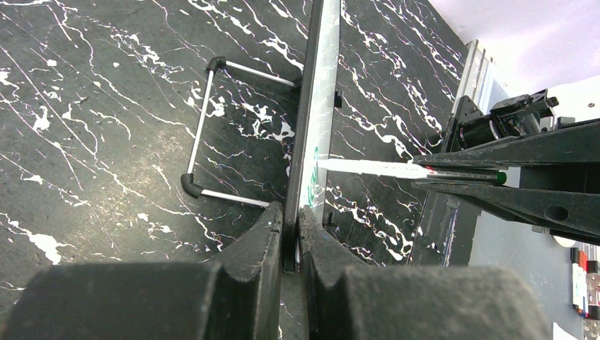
1. Which has the larger depth value, the spot at x=523, y=176 or the spot at x=554, y=145? Answer in JSON.
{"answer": "spot at x=523, y=176"}
2. Which has the larger depth value, the spot at x=64, y=105 or the whiteboard @ x=316, y=106? Answer in JSON.
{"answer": "spot at x=64, y=105"}
3. Which has the larger depth value, the spot at x=436, y=139 or the spot at x=39, y=18? Answer in JSON.
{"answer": "spot at x=436, y=139"}
4. How far is the spot at x=32, y=79 from where the picture was taken, in centimeters? Answer in JSON.
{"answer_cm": 25.0}
5. What's the z-distance of the spot at x=260, y=192 from the camera, in centimeters? Answer in JSON.
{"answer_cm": 32.9}
